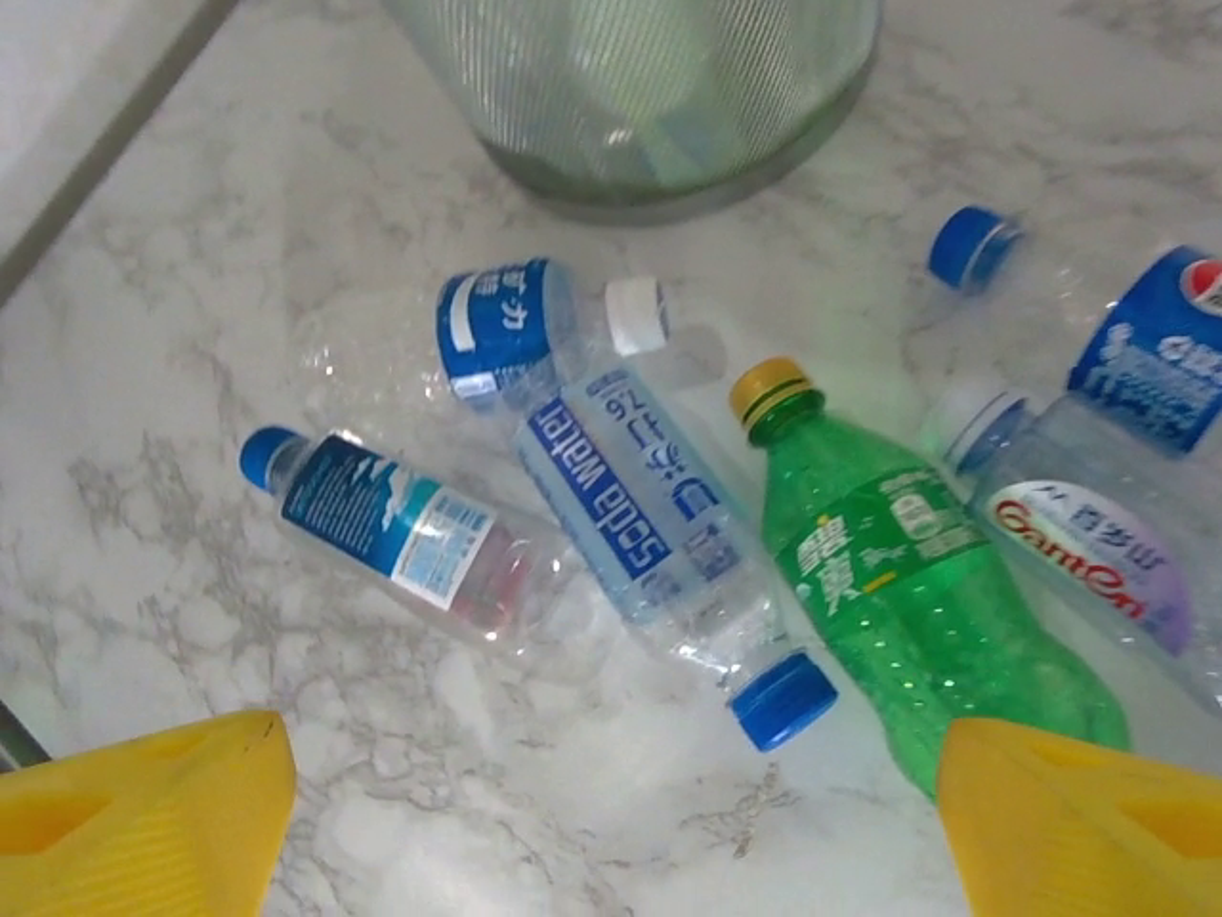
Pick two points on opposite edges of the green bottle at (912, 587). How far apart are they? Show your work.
Real size ≈ 5.7 cm
Opposite edges: (831, 652), (982, 534)
Size in pixels = √((982 - 831)² + (652 - 534)²) = 192 px
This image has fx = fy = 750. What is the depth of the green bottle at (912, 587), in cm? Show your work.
Distance from the camera = focal length · real size / size in pixels = 750 · 5.7 / 192 = 22.3 cm
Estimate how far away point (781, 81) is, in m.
0.306
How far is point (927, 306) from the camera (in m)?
0.308
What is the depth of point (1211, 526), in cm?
21.8
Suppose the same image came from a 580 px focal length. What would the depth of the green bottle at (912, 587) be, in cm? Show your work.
Distance from the camera = focal length · real size / size in pixels = 580 · 5.7 / 192 = 17.2 cm
